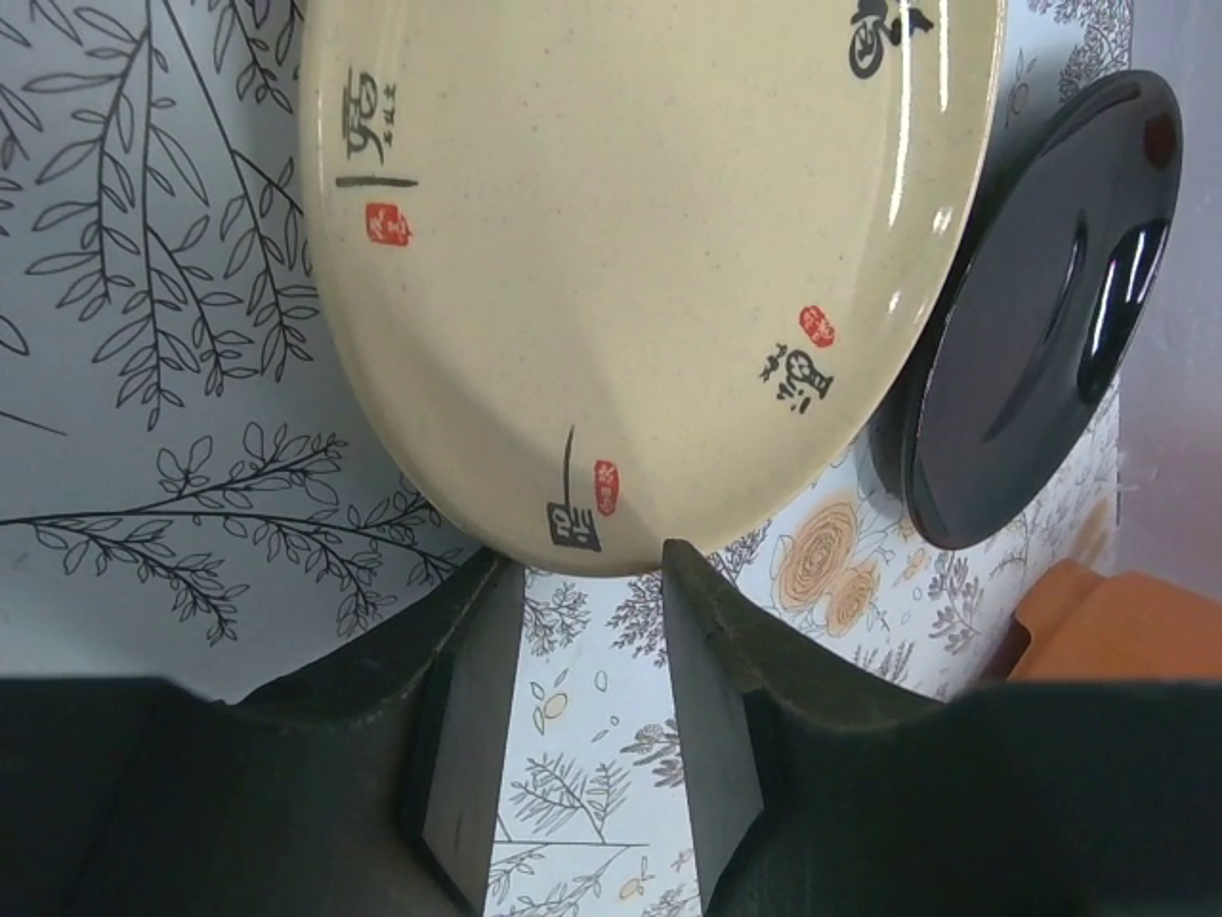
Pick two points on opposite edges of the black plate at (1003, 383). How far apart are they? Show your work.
Real span ≈ 14.3 cm
Opposite edges: (929, 539), (1145, 73)
Apparent span = √((1145 − 929)² + (539 − 73)²) = 514 px
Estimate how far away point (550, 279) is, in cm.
13.2
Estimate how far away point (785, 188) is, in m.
0.159
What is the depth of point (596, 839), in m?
0.222
